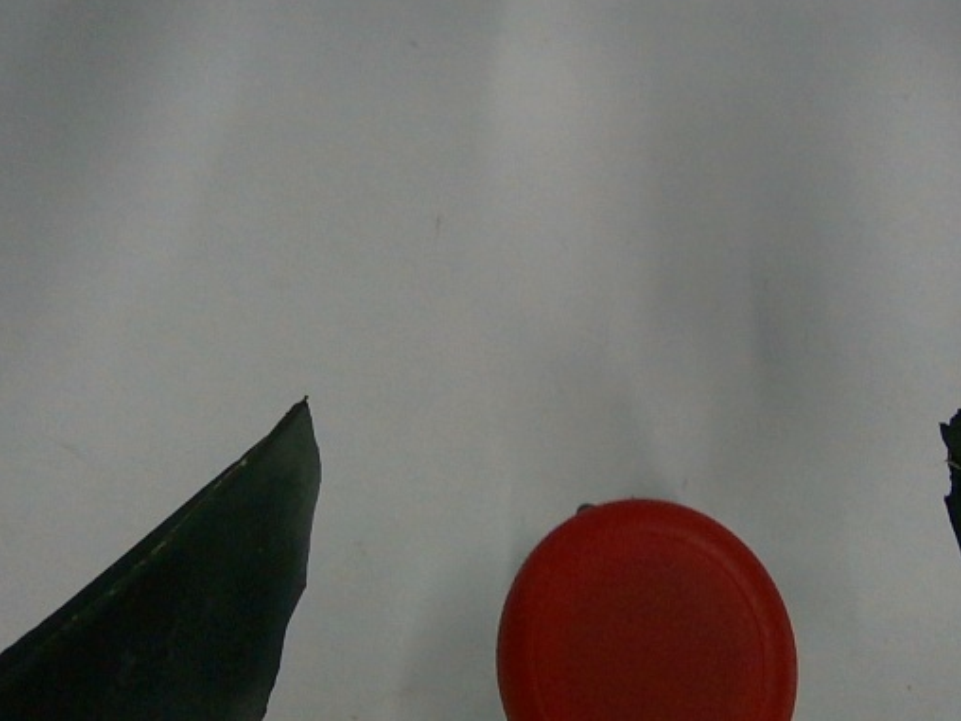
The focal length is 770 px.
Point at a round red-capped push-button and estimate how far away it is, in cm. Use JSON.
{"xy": [646, 617], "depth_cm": 9.8}
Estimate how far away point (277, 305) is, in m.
0.200
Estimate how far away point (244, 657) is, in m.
0.086
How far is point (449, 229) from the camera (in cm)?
20.6
